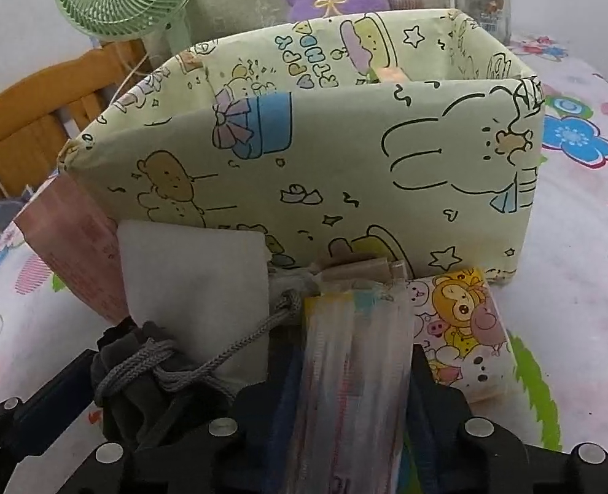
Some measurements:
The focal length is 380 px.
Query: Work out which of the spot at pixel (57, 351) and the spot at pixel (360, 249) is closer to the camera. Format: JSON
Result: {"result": "spot at pixel (360, 249)"}
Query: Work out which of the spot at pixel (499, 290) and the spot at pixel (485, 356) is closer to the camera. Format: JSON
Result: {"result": "spot at pixel (485, 356)"}
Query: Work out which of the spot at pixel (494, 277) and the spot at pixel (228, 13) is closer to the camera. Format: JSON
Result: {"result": "spot at pixel (494, 277)"}
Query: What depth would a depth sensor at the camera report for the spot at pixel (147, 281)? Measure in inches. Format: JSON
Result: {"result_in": 5.5}
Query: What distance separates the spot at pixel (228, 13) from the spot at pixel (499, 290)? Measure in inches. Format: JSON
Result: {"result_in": 25.1}
